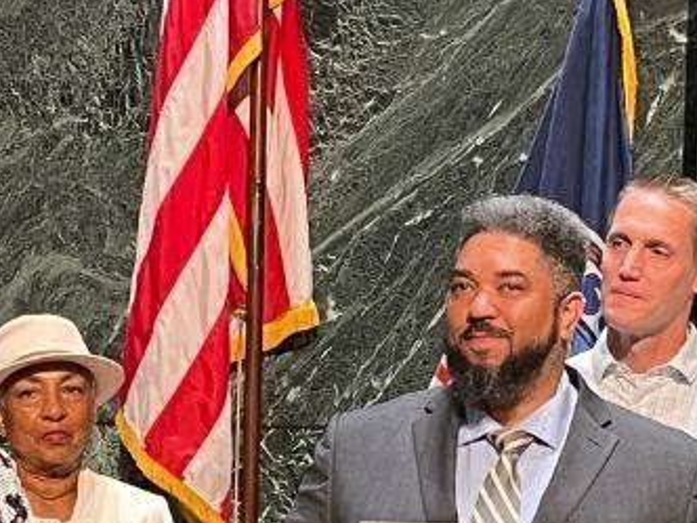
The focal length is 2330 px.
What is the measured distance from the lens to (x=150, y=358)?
5.90m

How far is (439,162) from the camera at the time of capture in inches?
239

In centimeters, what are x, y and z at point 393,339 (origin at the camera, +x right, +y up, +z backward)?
(12, -20, -606)

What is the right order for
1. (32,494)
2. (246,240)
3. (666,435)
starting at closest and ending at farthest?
(666,435), (32,494), (246,240)

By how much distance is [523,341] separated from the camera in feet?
13.0

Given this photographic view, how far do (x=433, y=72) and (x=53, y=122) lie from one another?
1095mm

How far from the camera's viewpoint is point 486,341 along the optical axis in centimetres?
397

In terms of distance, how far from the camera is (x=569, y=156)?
5641mm

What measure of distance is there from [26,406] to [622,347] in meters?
1.28

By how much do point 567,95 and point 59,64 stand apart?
1552mm

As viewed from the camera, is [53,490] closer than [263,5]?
Yes

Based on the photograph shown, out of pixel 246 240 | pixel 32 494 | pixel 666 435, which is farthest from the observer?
pixel 246 240

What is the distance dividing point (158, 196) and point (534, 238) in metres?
2.08

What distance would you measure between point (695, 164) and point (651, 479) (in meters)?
1.96

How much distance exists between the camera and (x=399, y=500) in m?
3.93

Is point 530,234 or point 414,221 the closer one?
point 530,234

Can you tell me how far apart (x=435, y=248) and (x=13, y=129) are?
1.27m

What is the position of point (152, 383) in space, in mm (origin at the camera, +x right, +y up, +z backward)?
(-495, -307, -5889)

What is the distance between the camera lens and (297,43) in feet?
20.2

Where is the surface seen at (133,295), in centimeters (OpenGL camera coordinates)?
(-55, -9, -600)

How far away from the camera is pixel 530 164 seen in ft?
18.8

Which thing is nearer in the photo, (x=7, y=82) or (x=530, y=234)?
(x=530, y=234)

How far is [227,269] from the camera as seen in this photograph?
231 inches
